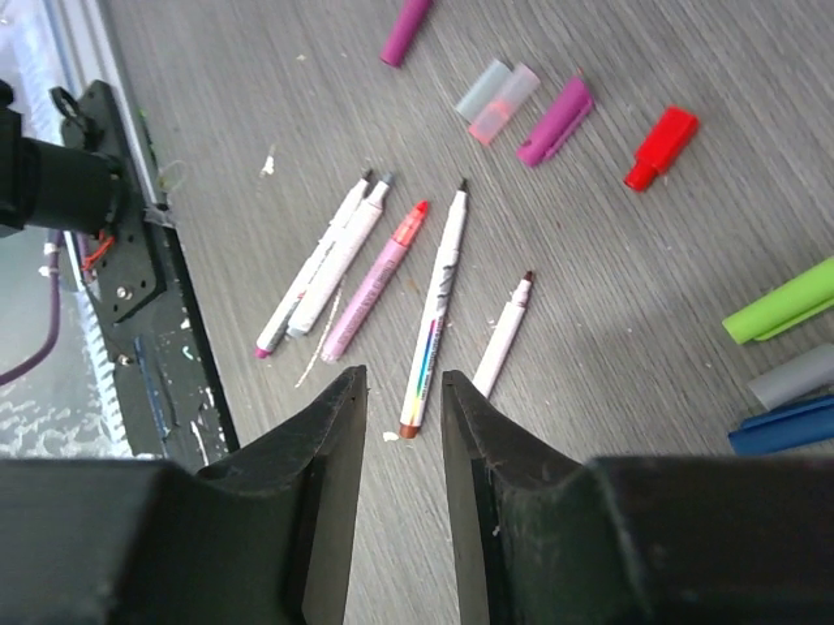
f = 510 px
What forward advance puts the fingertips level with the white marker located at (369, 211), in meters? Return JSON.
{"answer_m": 0.141}
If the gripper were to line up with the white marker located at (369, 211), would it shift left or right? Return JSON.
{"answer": "left"}
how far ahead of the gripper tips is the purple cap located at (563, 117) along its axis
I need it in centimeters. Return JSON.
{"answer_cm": 13.1}
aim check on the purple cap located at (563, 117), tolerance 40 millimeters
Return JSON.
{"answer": false}
